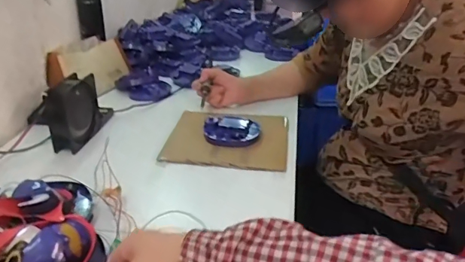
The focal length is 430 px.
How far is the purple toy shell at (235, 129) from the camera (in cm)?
81.7
